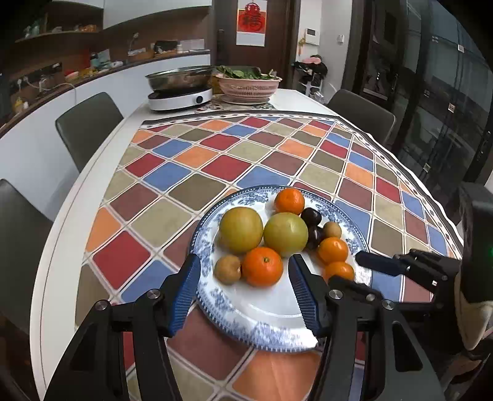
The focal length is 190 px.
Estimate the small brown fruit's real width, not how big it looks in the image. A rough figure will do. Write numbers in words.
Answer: three centimetres
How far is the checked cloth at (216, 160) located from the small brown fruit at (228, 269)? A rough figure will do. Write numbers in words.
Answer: twenty-three centimetres
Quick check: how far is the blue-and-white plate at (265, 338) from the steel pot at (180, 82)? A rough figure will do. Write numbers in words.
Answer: sixty-six centimetres
